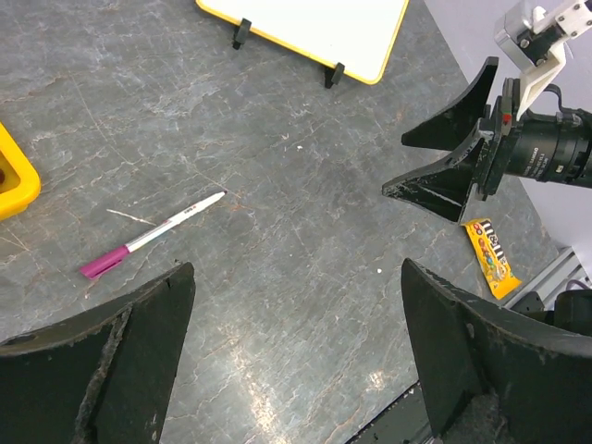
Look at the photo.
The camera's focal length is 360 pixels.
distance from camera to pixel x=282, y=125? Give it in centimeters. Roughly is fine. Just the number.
50
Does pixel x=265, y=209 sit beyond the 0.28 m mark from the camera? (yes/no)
yes
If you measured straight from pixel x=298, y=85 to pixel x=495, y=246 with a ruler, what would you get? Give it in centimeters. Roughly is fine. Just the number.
42
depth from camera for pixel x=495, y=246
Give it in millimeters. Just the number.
609
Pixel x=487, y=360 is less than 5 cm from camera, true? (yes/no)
no
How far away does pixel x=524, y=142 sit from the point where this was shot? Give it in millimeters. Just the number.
302
